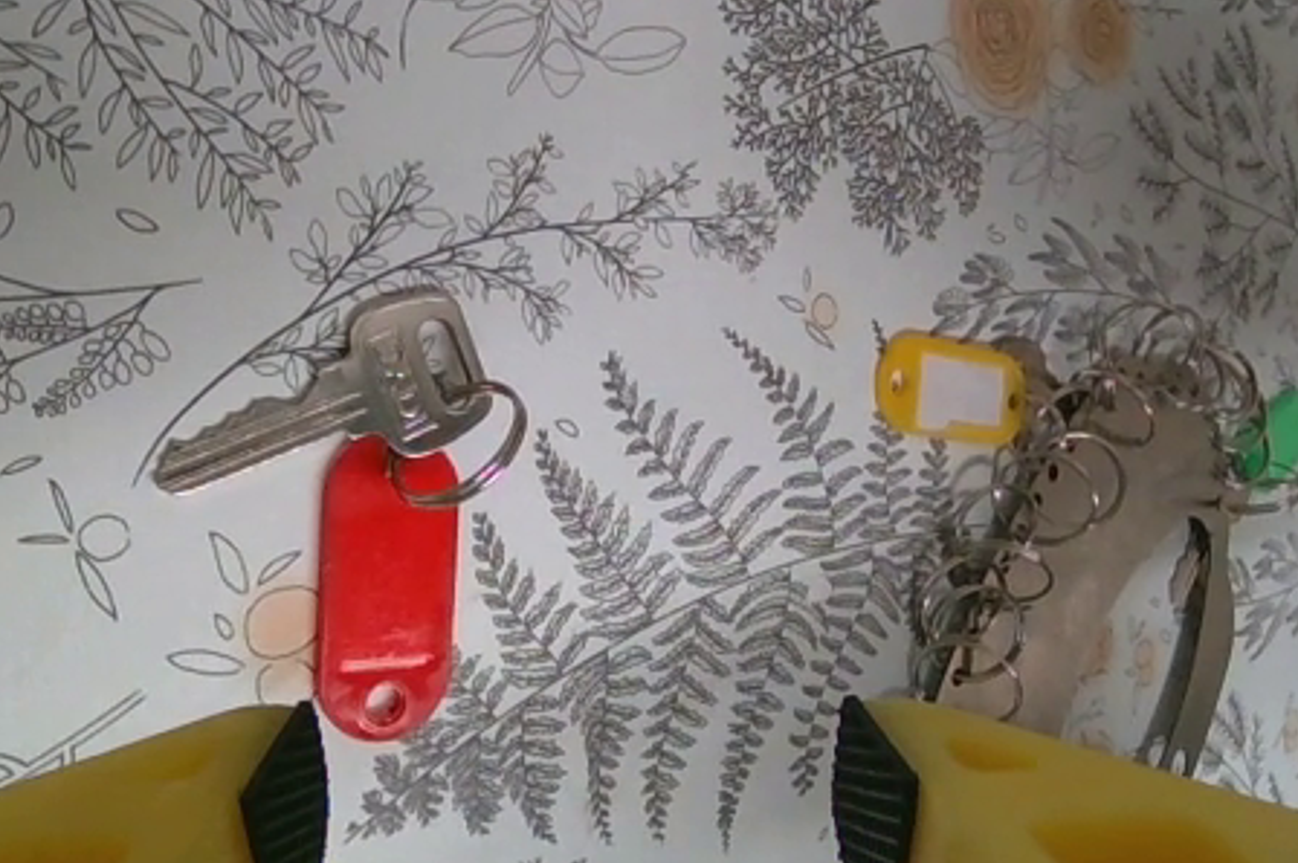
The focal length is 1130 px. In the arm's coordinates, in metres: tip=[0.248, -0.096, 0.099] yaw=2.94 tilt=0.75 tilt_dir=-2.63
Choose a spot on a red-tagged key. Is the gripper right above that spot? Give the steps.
Red-tagged key: pixel (386, 554)
Going straight down, the gripper lands at: (234, 585)
Gap right in the picture ≈ 0.022 m
Gap up in the picture ≈ 0.002 m
Picture right, in the arm's axes = (cos(yaw), sin(yaw)) = (cos(2.94), sin(2.94)) = (-0.980, 0.200)
Picture up, in the arm's axes = (-sin(yaw), cos(yaw)) = (-0.200, -0.980)
Move = gap right × picture right + gap up × picture up = 0.022 × (-0.980, 0.200) + 0.002 × (-0.200, -0.980) = (-0.022, 0.002) m
Target = tip + move = (0.248, -0.096) + (-0.022, 0.002) = (0.226, -0.094) m
Distance to move = √((-0.022)² + 0.002²) = 0.022 m
Lined up (within 0.02 m)? 0.022 ≥ 0.02, so no
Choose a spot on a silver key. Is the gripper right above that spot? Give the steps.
Silver key: pixel (392, 389)
Going straight down, the gripper lands at: (234, 585)
Gap right in the picture ≈ 0.024 m
Gap up in the picture ≈ 0.028 m
Picture right, in the arm's axes = (cos(yaw), sin(yaw)) = (cos(2.94), sin(2.94)) = (-0.980, 0.200)
Picture up, in the arm's axes = (-sin(yaw), cos(yaw)) = (-0.200, -0.980)
Move = gap right × picture right + gap up × picture up = 0.024 × (-0.980, 0.200) + 0.028 × (-0.200, -0.980) = (-0.029, -0.023) m
Target = tip + move = (0.248, -0.096) + (-0.029, -0.023) = (0.219, -0.119) m
Distance to move = √((-0.029)² + (-0.023)²) = 0.037 m
Lined up (within 0.02 m)? 0.037 ≥ 0.02, so no
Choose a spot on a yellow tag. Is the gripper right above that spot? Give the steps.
Yellow tag: pixel (951, 389)
Going straight down, the gripper lands at: (234, 585)
Gap right in the picture ≈ 0.163 m
Gap up in the picture ≈ 0.024 m
Picture right, in the arm's axes = (cos(yaw), sin(yaw)) = (cos(2.94), sin(2.94)) = (-0.980, 0.200)
Picture up, in the arm's axes = (-sin(yaw), cos(yaw)) = (-0.200, -0.980)
Move = gap right × picture right + gap up × picture up = 0.163 × (-0.980, 0.200) + 0.024 × (-0.200, -0.980) = (-0.165, 0.009) m
Target = tip + move = (0.248, -0.096) + (-0.165, 0.009) = (0.083, -0.087) m
Distance to move = √((-0.165)² + 0.009²) = 0.165 m
Lined up (within 0.02 m)? 0.165 ≥ 0.02, so no
